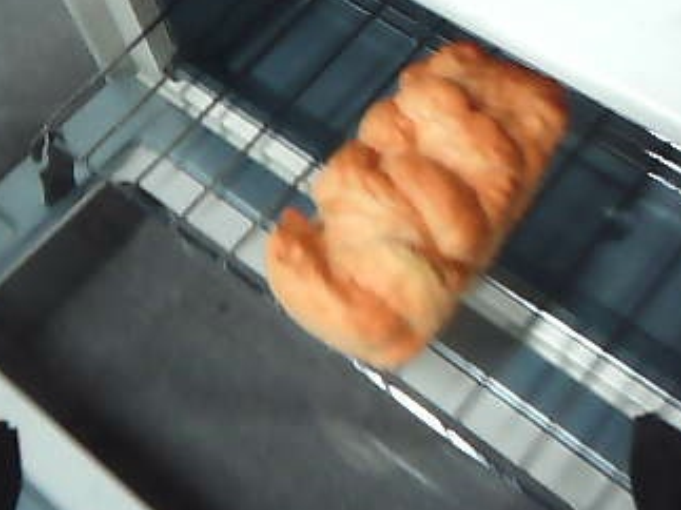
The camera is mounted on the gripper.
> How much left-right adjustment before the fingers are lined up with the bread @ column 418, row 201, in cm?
right: 2.6 centimetres
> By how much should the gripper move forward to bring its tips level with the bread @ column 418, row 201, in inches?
around 5.7 inches
